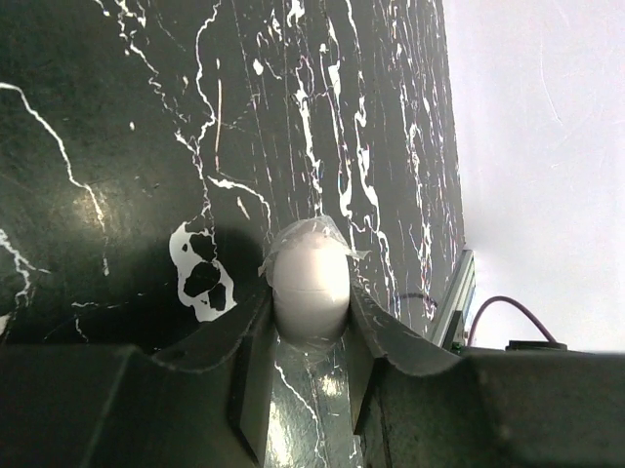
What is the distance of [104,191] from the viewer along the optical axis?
0.106 meters

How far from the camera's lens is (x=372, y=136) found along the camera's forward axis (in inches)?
11.31

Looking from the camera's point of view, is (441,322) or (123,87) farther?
(441,322)

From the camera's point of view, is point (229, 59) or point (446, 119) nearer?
point (229, 59)

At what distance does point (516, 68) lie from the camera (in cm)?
59.1

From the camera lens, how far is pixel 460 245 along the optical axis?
60.9 cm

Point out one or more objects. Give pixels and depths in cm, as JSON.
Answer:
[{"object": "charging case", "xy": [311, 281], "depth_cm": 11.0}]

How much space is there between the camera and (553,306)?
0.694m

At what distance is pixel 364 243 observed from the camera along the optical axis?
0.876ft

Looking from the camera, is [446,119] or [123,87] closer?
[123,87]

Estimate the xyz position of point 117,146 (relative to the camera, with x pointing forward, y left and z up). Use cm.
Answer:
(11.0, 5.7, 2.6)

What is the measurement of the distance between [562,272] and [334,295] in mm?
703

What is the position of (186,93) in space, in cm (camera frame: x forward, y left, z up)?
(13.2, 4.5, 5.1)

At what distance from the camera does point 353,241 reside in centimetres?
25.0

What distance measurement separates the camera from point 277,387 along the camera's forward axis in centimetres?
17.4

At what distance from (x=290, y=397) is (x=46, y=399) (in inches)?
6.47

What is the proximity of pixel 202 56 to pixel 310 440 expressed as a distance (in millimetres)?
186

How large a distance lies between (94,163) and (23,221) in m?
0.024
